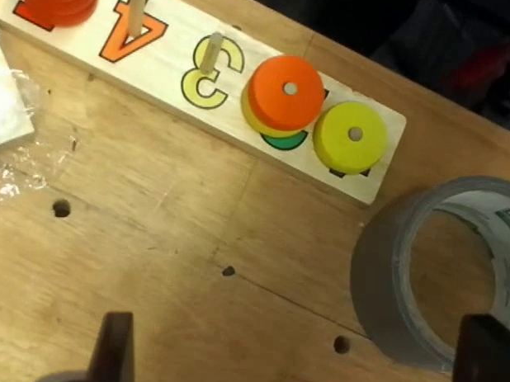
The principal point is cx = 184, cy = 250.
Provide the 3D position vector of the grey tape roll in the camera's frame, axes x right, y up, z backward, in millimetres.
(156, 19, -298)
